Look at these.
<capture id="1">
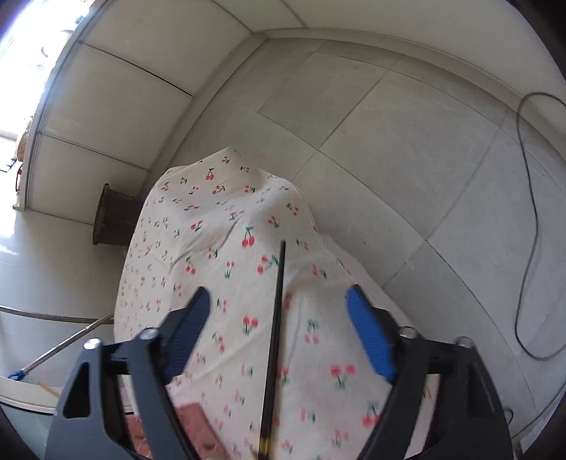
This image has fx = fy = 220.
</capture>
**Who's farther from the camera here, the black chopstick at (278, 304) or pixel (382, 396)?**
black chopstick at (278, 304)

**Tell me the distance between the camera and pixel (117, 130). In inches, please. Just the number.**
25.7

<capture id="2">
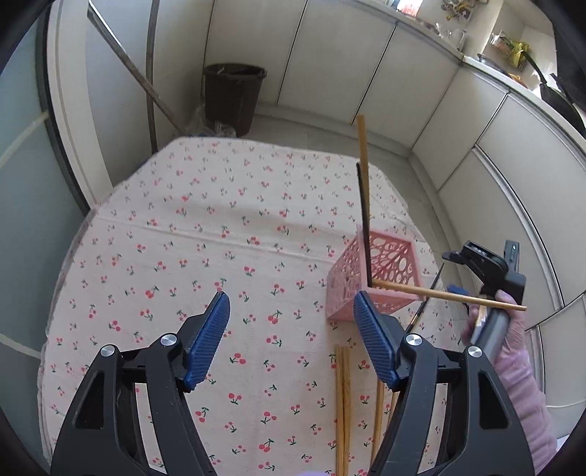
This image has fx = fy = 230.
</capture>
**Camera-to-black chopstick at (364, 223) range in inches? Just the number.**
8.4

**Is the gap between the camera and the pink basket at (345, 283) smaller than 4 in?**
nope

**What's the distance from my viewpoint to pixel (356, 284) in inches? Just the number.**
8.1

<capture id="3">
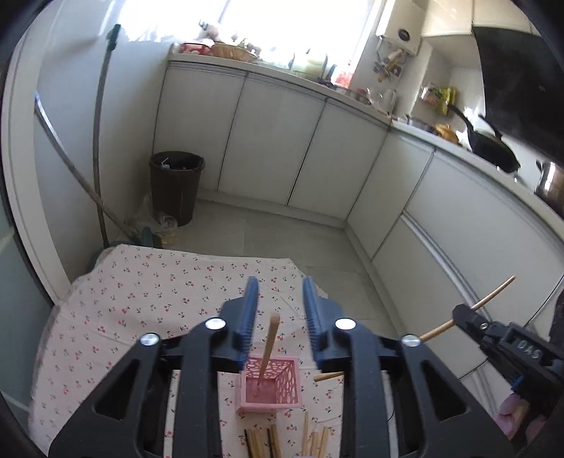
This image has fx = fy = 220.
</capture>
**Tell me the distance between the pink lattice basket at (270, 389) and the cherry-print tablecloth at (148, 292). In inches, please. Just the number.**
11.5

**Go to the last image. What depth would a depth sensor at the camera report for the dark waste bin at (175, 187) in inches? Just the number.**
31.7

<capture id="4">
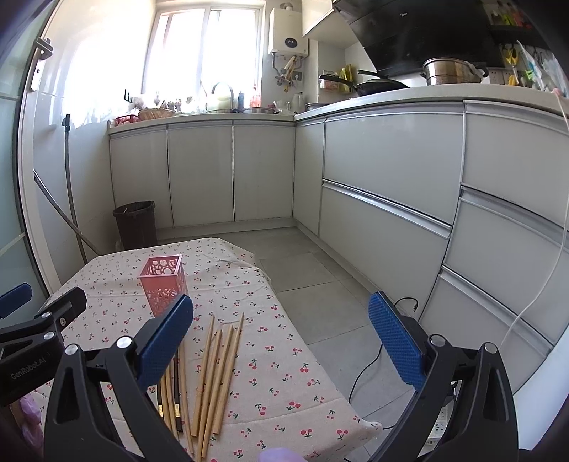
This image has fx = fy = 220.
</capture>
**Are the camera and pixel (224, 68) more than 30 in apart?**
yep

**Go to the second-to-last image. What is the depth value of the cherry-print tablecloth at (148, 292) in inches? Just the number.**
14.3

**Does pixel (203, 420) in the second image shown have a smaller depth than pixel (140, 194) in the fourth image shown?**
yep

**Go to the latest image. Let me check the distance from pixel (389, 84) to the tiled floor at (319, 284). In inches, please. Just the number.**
39.9

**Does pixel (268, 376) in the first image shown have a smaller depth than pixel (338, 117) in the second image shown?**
yep

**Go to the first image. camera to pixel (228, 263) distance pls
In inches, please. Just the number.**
6.8

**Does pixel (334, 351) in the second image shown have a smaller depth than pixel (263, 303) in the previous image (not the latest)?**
yep

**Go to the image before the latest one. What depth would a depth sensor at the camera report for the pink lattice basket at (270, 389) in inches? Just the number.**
11.5

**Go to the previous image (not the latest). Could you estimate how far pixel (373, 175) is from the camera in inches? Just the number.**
44.7

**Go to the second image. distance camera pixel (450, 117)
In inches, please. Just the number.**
31.2

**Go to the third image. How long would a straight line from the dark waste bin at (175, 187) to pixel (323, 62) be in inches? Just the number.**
47.3

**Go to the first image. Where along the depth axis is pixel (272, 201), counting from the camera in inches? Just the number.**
7.7

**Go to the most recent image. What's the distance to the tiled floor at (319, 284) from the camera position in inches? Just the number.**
36.9

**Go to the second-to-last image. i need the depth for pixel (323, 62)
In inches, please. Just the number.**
43.2

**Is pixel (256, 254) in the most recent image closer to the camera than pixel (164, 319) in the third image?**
nope

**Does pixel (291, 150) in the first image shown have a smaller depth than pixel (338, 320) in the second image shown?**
nope

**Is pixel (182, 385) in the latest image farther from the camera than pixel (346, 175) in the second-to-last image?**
nope

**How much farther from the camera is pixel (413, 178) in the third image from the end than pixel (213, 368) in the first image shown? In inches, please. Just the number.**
36.9

